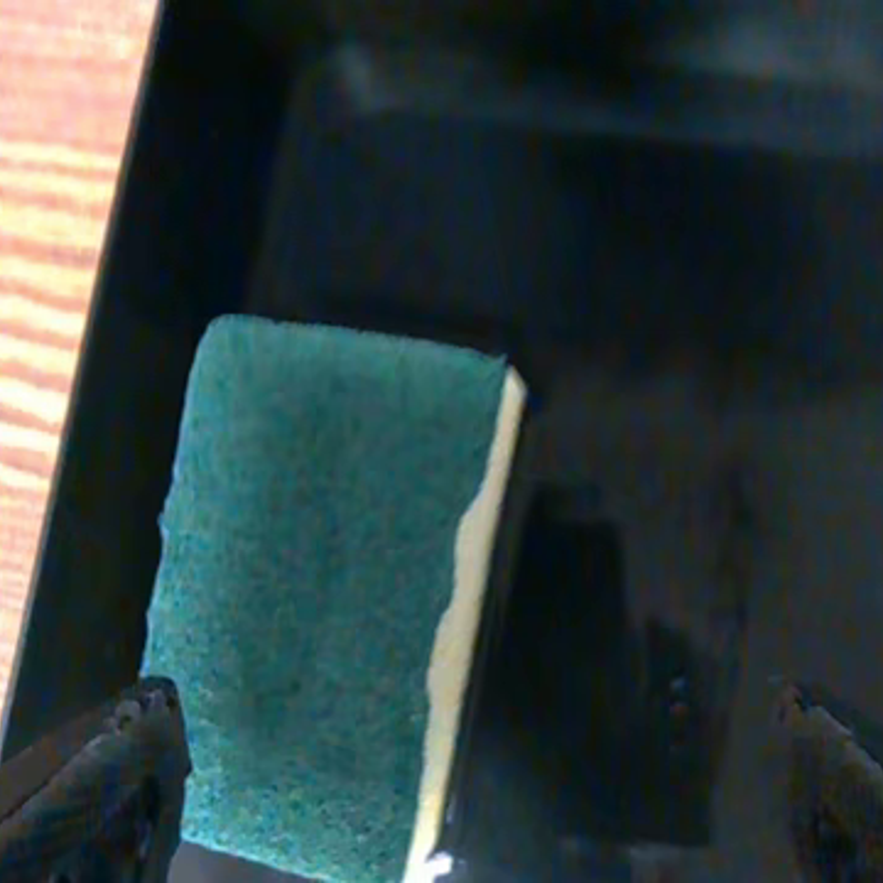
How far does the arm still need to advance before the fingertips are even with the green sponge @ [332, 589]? About 0.029m.
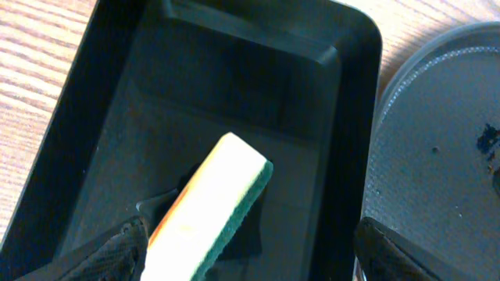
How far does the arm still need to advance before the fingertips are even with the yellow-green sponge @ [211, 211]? About 0.031m.
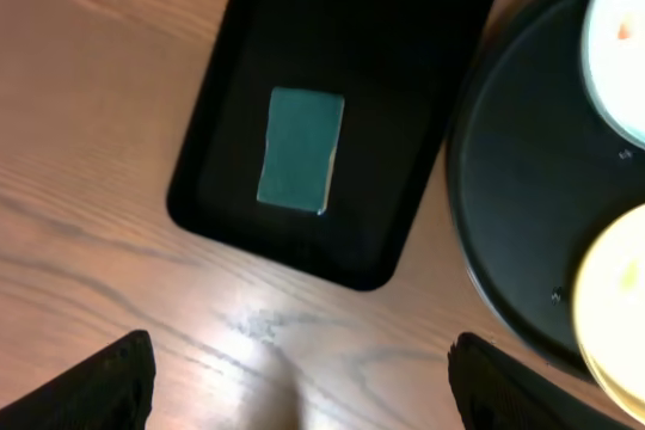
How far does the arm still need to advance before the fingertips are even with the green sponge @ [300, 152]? About 0.236m.
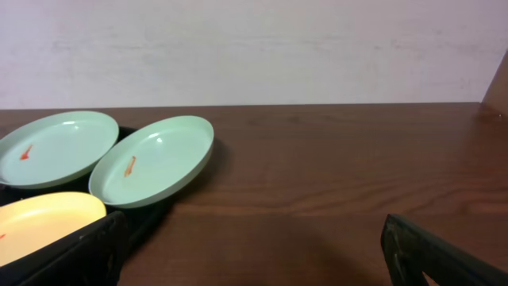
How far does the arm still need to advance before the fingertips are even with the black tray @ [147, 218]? About 0.163m.
